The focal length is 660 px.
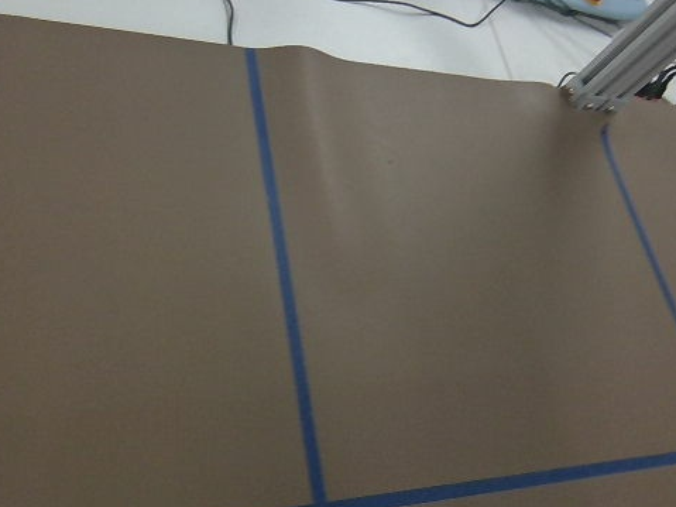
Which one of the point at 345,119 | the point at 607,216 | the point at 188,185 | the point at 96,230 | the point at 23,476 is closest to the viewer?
the point at 23,476

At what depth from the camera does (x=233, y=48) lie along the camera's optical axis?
582mm

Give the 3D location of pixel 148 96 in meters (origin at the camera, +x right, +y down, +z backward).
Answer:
(-0.155, -0.129, -0.531)

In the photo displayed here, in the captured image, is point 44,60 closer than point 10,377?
No

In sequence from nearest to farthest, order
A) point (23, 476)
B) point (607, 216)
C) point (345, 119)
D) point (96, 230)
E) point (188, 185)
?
point (23, 476), point (96, 230), point (188, 185), point (345, 119), point (607, 216)

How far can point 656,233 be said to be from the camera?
2.175ft

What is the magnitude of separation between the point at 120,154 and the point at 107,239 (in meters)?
0.07

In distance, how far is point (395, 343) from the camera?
511mm

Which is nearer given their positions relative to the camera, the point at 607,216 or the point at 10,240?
the point at 10,240

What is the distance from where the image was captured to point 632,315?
0.60 meters

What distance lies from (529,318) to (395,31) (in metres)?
0.43

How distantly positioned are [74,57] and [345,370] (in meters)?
0.33

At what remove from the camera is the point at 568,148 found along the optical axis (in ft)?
2.21

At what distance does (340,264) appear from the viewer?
0.53 m

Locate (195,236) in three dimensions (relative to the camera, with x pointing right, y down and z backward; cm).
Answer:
(-10.7, -1.3, -49.2)

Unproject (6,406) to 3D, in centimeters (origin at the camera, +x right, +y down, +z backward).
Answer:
(-20.4, 9.4, -40.1)

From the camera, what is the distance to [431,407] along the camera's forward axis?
0.50 metres

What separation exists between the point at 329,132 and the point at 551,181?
8.99 inches

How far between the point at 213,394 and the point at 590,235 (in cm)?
39.0

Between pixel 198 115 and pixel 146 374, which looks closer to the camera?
pixel 146 374

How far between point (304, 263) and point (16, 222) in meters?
0.21

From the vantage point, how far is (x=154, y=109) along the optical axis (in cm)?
52.8

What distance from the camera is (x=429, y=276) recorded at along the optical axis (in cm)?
54.9
